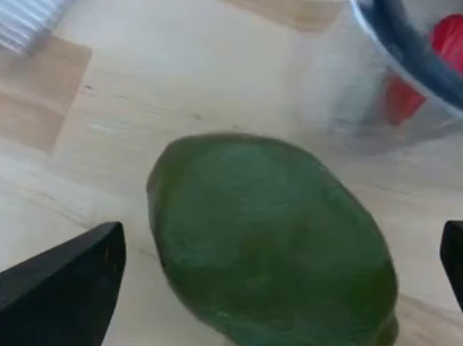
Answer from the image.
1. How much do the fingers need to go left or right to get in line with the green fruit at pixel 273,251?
Left: 0.4 cm
